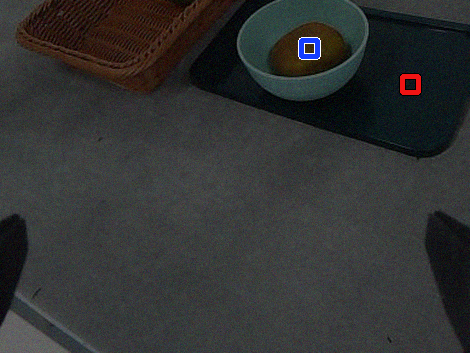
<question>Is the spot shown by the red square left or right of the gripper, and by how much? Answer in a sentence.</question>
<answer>Relative to the jaws, the side-to-side position of the spot shown by the red square is 169 mm right.</answer>
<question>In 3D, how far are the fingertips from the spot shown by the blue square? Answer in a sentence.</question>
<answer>From the end effector fingertips to the spot shown by the blue square it is 390 mm.</answer>
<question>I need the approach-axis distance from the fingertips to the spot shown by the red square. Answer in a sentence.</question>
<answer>Along where the gripper points, the separation between its tips and the spot shown by the red square is 367 mm.</answer>
